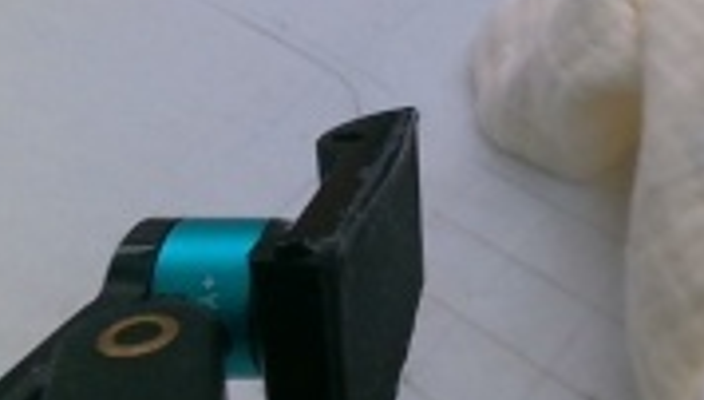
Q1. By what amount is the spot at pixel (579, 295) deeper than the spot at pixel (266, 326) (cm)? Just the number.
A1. 12.0

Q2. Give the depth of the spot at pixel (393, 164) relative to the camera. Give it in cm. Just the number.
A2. 9.0

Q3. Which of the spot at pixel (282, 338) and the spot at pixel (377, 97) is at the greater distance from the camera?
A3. spot at pixel (377, 97)

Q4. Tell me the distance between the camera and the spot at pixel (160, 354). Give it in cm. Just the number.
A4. 7.0

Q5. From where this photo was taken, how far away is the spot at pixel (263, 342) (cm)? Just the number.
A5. 7.8

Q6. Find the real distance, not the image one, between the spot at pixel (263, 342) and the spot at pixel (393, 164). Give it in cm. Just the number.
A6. 2.3

